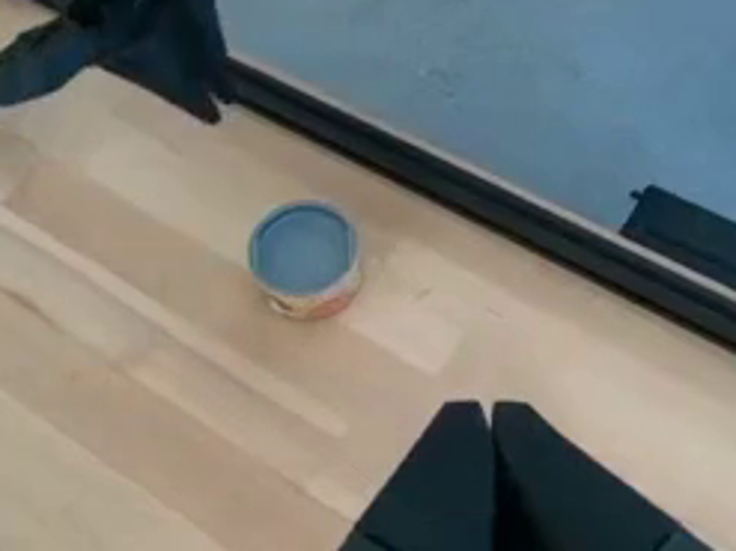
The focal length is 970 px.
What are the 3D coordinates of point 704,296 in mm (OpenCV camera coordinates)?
(193, 12, 549)

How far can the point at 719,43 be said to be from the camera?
1726 millimetres

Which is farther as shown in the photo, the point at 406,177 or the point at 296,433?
the point at 406,177

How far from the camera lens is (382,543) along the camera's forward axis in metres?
0.070

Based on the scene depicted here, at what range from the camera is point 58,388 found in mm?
573

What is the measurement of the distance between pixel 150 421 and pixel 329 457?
10.7 centimetres

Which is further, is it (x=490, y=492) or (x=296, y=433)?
(x=296, y=433)

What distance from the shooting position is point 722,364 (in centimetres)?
53.7

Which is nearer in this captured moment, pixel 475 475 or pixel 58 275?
pixel 475 475

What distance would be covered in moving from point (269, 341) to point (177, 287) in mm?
72

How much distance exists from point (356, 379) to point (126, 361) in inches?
5.43

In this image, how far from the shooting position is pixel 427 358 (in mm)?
558

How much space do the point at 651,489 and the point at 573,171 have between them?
3.829 feet

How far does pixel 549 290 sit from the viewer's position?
57.2 centimetres

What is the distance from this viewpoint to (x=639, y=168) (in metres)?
1.610

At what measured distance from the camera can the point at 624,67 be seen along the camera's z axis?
1721 mm

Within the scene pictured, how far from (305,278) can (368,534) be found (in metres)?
0.489

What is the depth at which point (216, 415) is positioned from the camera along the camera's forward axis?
0.555 meters

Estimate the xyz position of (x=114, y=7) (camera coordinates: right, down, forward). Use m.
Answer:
(-0.122, -0.130, 0.470)

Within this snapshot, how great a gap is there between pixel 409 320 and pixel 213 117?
0.162 m

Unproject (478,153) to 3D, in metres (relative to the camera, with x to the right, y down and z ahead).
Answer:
(0.190, -0.209, 1.657)

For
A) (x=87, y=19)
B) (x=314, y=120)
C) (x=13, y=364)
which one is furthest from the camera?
(x=314, y=120)

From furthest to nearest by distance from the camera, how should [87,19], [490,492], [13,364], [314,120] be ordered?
[314,120]
[13,364]
[87,19]
[490,492]
